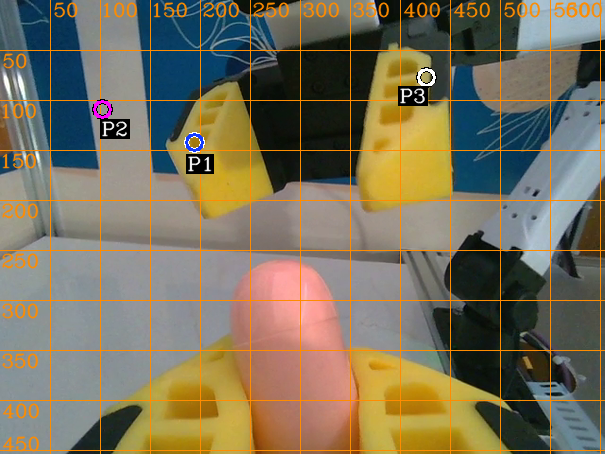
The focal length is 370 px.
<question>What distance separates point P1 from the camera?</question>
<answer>It's about 15.2 cm away.</answer>
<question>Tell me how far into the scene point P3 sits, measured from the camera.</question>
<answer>The camera is 12.2 cm from point P3.</answer>
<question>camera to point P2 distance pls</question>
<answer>It's about 68.9 cm away.</answer>
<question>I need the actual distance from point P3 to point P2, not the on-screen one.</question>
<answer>Around 72.3 cm, point to point.</answer>
